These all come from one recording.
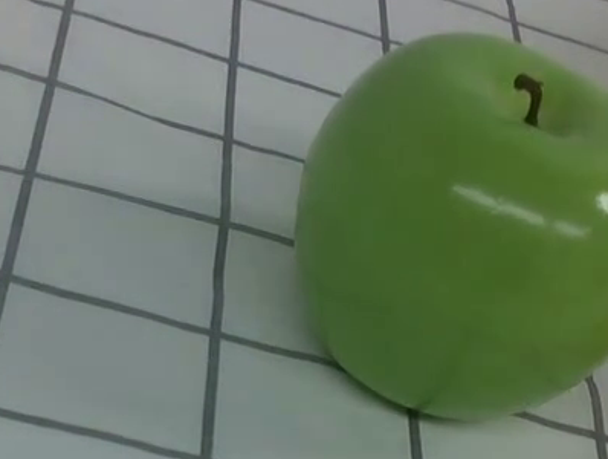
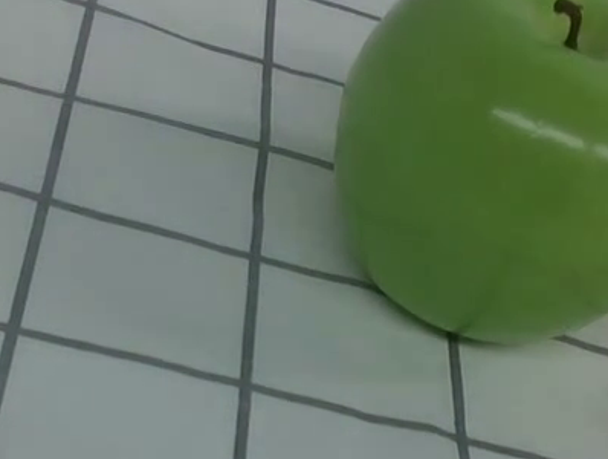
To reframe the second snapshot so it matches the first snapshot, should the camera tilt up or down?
Up
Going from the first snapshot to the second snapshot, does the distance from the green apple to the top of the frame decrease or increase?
Decrease
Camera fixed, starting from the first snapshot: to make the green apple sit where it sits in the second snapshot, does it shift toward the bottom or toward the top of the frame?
Toward the top
